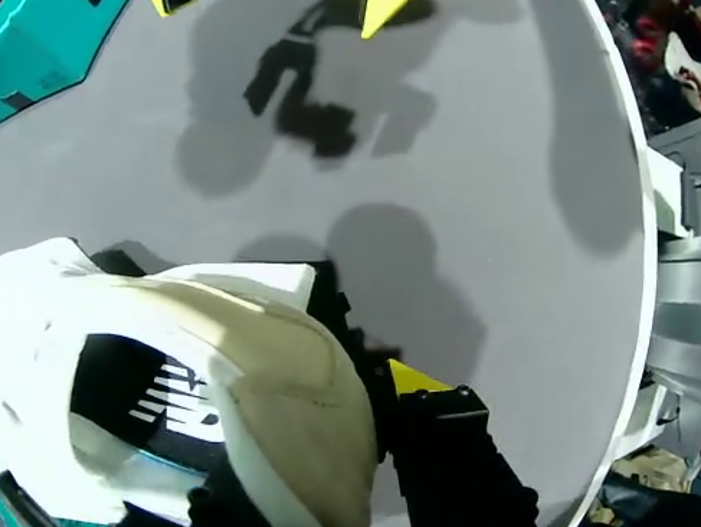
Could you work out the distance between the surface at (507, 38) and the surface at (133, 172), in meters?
roughly 0.349 metres
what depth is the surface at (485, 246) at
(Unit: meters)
I'd say 0.198 metres.
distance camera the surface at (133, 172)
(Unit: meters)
Somewhere near 0.191 metres.
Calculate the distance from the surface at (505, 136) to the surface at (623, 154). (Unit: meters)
That's roughly 0.162 metres.
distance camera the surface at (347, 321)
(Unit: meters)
Estimated at 0.196 metres.
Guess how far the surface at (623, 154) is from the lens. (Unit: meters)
Close to 0.203 metres.
